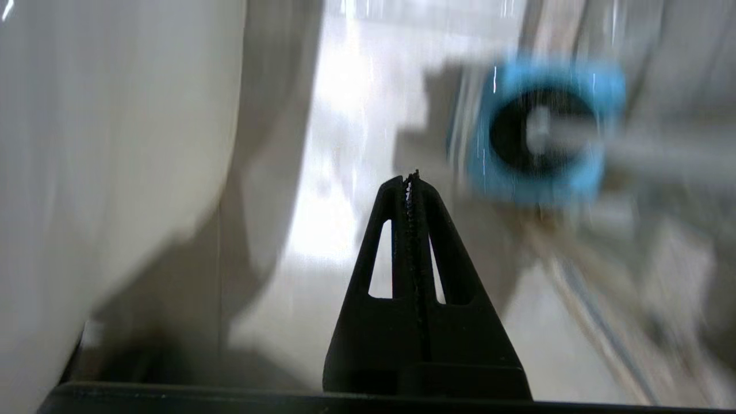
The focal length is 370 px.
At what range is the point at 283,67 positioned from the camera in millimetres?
429

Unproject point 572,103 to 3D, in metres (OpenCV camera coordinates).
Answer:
(0.147, -0.076, 0.267)

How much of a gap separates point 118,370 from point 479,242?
501mm

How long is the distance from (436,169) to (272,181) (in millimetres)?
207

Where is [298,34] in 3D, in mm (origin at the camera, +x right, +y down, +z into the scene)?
(-80, -196, 417)

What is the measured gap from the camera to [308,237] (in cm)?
49.6

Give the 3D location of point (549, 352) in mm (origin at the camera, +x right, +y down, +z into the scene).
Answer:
(258, 207, 529)

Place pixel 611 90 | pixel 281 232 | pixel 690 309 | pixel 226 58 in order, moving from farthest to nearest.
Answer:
pixel 281 232 → pixel 226 58 → pixel 611 90 → pixel 690 309

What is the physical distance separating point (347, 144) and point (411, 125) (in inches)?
3.20

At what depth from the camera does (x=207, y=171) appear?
1.347 ft

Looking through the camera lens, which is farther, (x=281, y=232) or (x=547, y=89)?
(x=281, y=232)

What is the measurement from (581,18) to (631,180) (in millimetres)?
194

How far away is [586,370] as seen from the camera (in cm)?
53.4

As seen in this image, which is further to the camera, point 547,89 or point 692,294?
point 547,89

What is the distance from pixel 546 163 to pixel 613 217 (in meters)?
0.06

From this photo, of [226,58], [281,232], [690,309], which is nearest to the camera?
[690,309]

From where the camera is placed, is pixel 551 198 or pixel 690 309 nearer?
pixel 690 309

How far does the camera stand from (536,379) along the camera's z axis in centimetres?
54.6

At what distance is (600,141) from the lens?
0.890ft

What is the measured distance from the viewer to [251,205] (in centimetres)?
48.4

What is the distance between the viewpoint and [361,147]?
456 mm

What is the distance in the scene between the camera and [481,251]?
0.49 m

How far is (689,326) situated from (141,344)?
2.020ft
